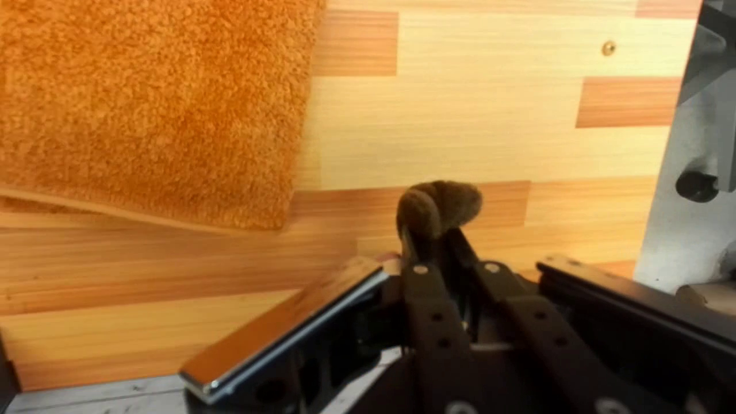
[INFO] pixel (238,94) depth from viewpoint (mm): 199
[INFO] pixel (395,135) depth from viewpoint (mm): 226
[INFO] camera depth of pixel (236,99) (mm): 199
